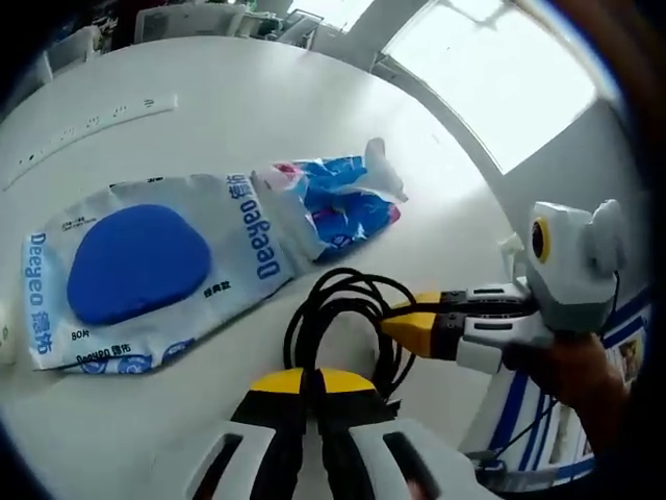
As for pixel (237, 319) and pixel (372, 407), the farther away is pixel (237, 319).
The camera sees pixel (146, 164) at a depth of 14.3 centimetres.
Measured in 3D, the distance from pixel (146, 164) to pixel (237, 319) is 17.0 centimetres.
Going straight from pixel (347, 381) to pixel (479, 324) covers 9.2 centimetres.
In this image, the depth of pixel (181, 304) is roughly 12.4 centimetres.
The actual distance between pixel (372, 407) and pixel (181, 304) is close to 12.7 centimetres.
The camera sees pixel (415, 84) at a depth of 141.8 centimetres.
